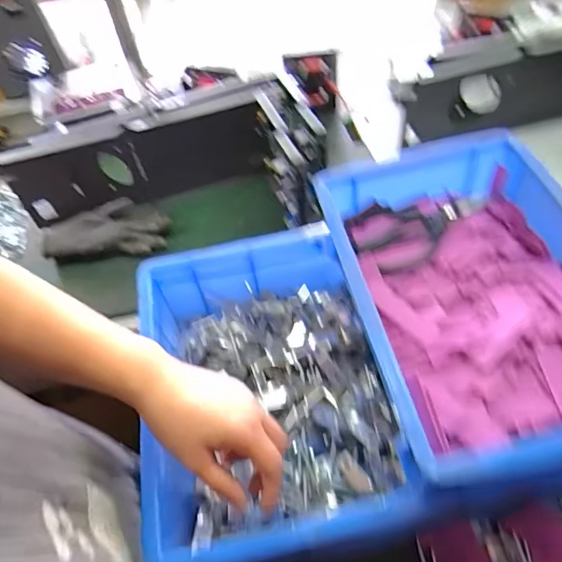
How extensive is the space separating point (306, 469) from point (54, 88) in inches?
33.12

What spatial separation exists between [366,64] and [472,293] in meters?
1.380

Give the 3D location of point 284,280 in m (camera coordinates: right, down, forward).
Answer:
(0.004, -0.001, 0.546)

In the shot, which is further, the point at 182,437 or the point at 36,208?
the point at 36,208

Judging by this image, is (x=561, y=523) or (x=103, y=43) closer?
(x=561, y=523)

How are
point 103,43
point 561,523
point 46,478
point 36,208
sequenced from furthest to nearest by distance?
point 103,43 → point 36,208 → point 561,523 → point 46,478

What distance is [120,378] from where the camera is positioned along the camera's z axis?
327 mm

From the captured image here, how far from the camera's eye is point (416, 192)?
47.5 centimetres

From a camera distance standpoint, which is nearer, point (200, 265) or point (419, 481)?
point (419, 481)

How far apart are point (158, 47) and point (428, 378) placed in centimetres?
143.7

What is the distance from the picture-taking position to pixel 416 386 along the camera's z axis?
1.192 feet

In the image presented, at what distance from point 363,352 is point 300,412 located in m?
0.095

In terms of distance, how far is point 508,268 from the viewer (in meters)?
0.416

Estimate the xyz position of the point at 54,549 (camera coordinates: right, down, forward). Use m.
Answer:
(-0.113, 0.135, 0.232)

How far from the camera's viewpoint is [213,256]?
51.2 cm

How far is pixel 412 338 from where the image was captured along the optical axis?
0.385 metres

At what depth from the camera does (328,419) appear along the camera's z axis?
0.490m

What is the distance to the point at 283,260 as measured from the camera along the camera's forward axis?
1.696 ft

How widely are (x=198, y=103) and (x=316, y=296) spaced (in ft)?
1.133

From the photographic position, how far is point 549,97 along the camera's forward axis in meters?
0.799

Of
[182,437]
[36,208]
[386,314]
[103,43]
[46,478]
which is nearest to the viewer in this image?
[46,478]

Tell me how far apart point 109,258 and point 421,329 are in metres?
0.492

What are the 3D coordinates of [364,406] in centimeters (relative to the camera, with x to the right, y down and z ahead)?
(8.8, 13.2, 49.0)
